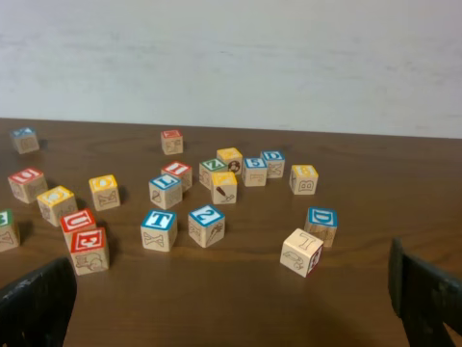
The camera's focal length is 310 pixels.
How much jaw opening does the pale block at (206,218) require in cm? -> Something like 3.9 cm.
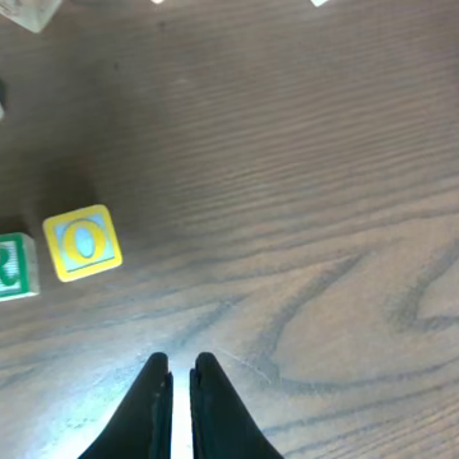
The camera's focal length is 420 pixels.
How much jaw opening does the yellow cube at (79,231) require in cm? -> Something like 3.0 cm.
